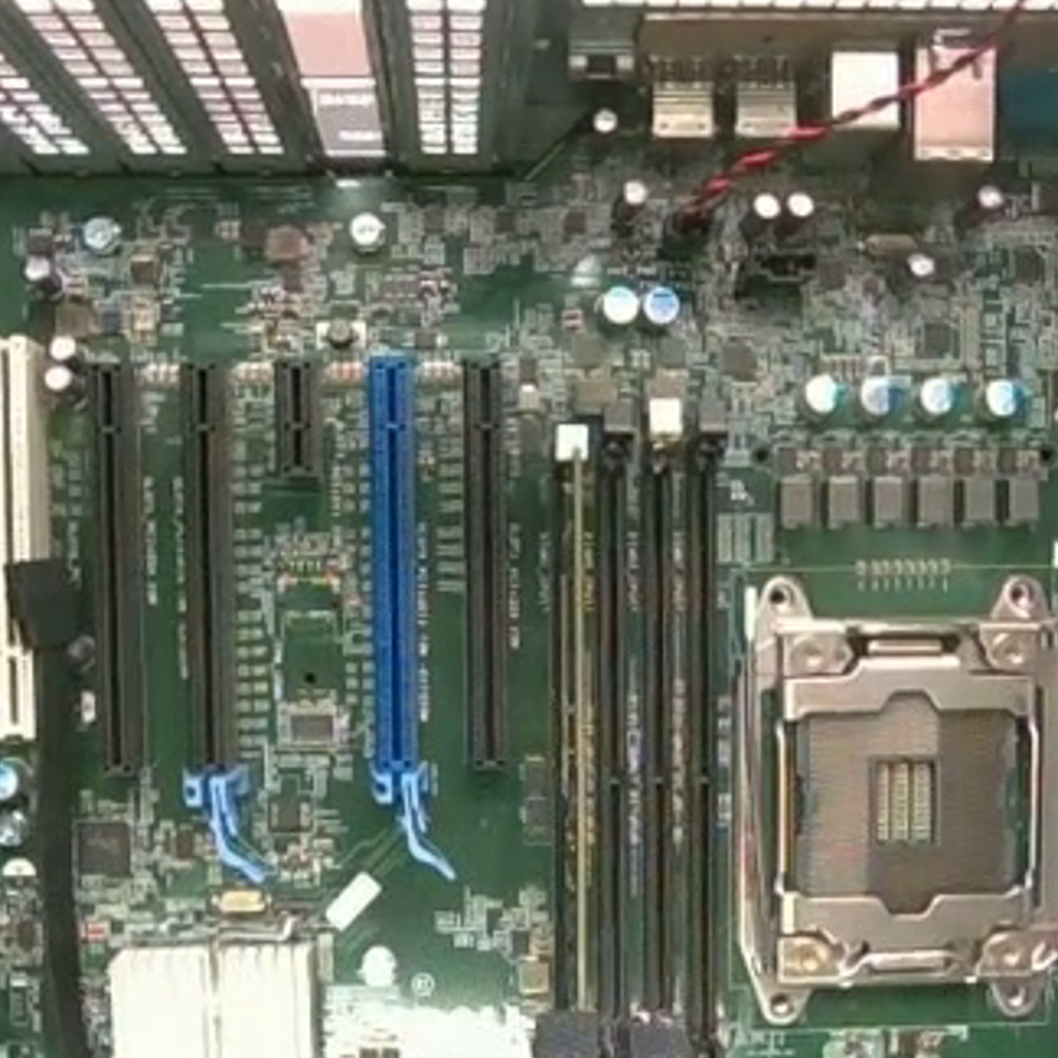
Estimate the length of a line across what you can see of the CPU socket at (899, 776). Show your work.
True span ~ 8.3 cm
Edge pixels: (897, 623), (903, 985)
Span in pixels = sqrt((903 - 897)**2 + (985 - 623)**2) = 362 px
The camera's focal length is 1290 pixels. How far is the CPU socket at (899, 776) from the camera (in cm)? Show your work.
Depth = focal length * true span / span in pixels = 1290 * 8.3 / 362 = 29.6 cm
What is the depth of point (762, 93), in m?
0.27
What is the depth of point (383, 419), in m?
0.28
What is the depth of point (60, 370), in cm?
27.4
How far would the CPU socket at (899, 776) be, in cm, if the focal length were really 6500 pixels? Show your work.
Depth = focal length * true span / span in pixels = 6500 * 8.3 / 362 = 149.0 cm
